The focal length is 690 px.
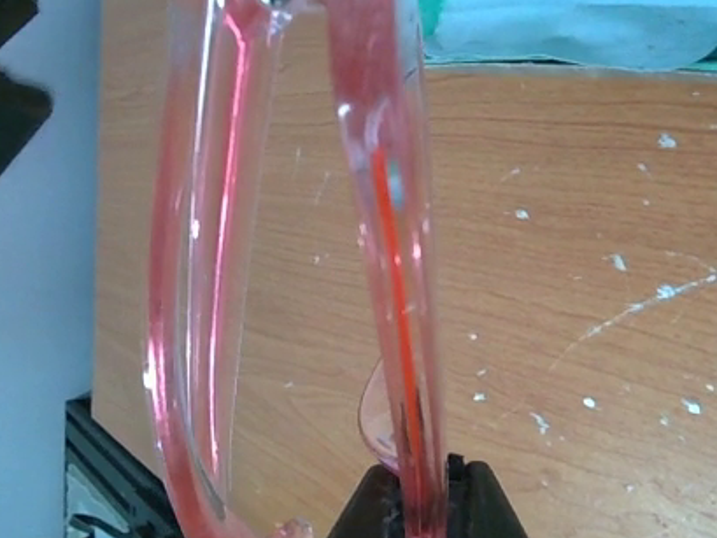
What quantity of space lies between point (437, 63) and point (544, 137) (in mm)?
59

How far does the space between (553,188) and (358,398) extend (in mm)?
166

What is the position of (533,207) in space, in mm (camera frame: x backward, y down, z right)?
(-275, -25, 72)

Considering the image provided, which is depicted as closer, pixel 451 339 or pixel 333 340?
pixel 451 339

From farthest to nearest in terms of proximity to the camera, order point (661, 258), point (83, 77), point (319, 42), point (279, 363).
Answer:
point (83, 77)
point (279, 363)
point (319, 42)
point (661, 258)

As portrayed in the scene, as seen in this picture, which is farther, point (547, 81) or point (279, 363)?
point (279, 363)

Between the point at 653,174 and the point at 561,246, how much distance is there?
0.047 meters

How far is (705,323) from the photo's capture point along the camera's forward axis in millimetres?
221

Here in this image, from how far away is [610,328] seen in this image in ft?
0.818

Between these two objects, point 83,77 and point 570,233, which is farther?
point 83,77

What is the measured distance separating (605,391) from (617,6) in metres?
0.142

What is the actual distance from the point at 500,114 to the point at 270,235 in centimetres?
19.1

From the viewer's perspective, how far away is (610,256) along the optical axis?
0.248 metres

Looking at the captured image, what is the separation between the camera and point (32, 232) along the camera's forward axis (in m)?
0.721

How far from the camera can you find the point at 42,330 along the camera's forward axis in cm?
74.3

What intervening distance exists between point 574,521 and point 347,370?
0.492 ft

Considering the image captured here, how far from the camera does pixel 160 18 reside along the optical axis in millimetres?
551

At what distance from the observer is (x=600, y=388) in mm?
254

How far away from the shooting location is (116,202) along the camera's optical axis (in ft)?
2.090

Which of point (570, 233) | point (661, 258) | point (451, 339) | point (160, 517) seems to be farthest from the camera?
point (160, 517)

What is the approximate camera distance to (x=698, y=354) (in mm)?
224

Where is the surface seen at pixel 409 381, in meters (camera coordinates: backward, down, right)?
(-0.069, 0.011, 0.005)

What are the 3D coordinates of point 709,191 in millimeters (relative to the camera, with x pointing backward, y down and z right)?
(-218, -26, 116)
